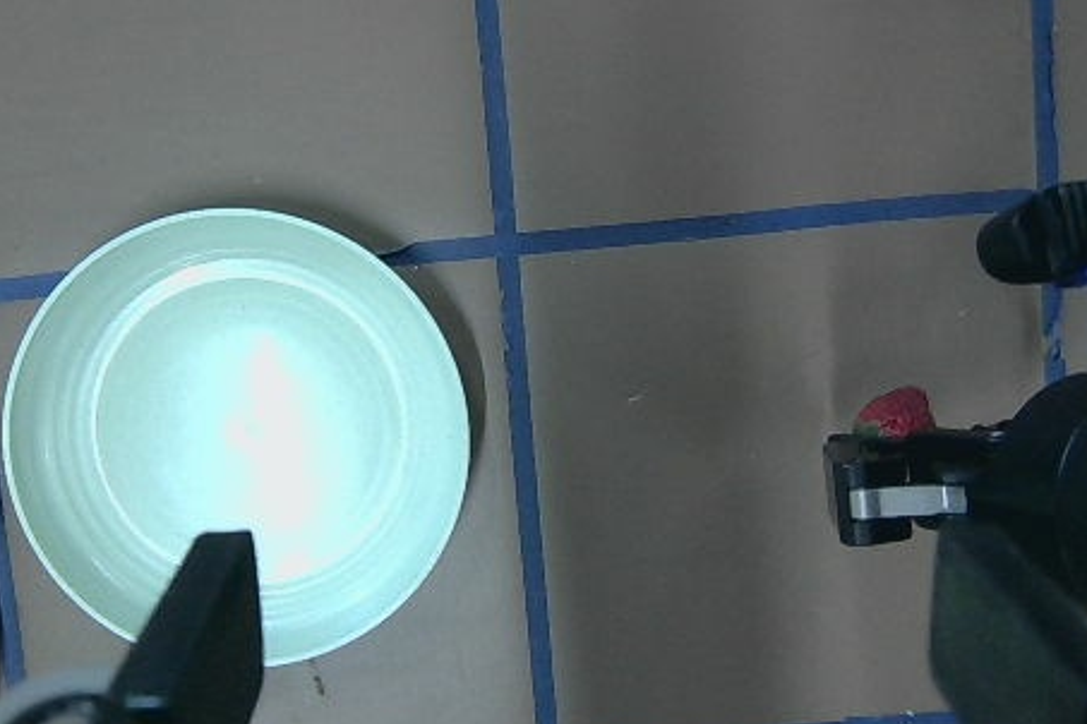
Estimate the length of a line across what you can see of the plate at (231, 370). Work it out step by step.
True size ~ 19.5 cm
Edges: (9, 389), (467, 473)
Size in pixels = sqrt((467 - 9)**2 + (473 - 389)**2) = 466 px
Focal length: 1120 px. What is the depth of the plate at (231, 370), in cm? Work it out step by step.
Distance from the camera = focal length * true size / size in pixels = 1120 * 19.5 / 466 = 46.9 cm
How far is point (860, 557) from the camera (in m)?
0.51
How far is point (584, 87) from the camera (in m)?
0.48
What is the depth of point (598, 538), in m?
0.51
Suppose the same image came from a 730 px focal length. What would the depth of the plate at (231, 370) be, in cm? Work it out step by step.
Distance from the camera = focal length * true size / size in pixels = 730 * 19.5 / 466 = 30.5 cm
